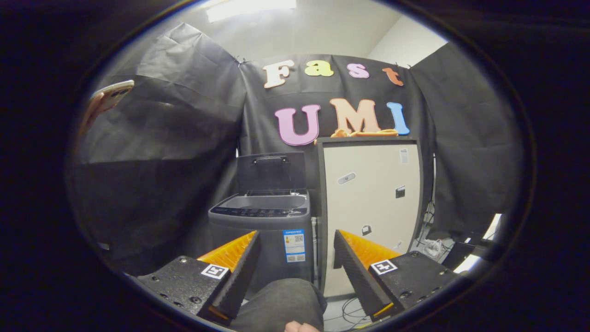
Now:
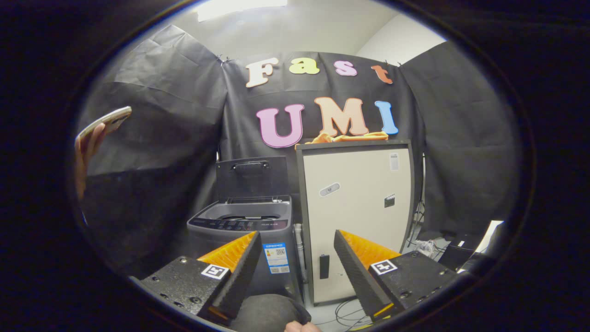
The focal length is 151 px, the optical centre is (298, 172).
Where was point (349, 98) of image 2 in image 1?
[362, 100]
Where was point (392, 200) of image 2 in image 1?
[402, 191]
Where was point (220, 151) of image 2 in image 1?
[240, 147]
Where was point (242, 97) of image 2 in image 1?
[260, 97]
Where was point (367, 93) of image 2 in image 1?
[379, 95]
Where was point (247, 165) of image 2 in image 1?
[267, 159]
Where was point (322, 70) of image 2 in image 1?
[336, 72]
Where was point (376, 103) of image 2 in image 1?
[388, 104]
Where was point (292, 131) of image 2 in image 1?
[308, 130]
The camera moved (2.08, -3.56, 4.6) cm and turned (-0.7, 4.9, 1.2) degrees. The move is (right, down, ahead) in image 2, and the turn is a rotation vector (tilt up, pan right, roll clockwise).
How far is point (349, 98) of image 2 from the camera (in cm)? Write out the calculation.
In image 1: (362, 100)
Lens distortion: too large to triangulate
Estimated depth ≈ 85.2 cm
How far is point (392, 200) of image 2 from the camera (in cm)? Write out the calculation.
In image 1: (402, 191)
Lens distortion: too large to triangulate
Estimated depth ≈ 39.2 cm
